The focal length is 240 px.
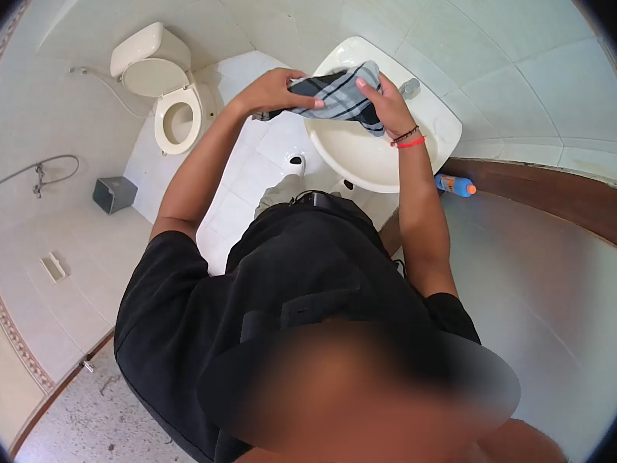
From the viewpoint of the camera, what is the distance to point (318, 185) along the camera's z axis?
155.0 cm

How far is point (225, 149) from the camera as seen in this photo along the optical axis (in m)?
0.367

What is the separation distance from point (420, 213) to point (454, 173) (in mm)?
616

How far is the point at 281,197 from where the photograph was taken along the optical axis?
2.172ft

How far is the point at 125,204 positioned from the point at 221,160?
1871 millimetres

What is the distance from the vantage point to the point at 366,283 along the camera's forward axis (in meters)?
0.253

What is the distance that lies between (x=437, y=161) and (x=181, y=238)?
765 mm

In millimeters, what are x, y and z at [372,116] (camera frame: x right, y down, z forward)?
(120, -214, 394)

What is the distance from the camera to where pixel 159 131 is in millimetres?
1188

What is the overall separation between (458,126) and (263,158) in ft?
3.966

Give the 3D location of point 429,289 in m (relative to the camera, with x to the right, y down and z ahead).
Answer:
(0.193, 0.091, 0.335)

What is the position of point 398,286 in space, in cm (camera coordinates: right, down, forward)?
(11.1, 6.6, 27.3)

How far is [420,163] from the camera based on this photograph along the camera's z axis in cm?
37.3

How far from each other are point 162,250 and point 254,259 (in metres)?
0.132

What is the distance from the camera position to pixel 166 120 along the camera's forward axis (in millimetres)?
1189

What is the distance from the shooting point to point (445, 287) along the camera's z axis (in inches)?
13.32

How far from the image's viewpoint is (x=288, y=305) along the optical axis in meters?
0.195
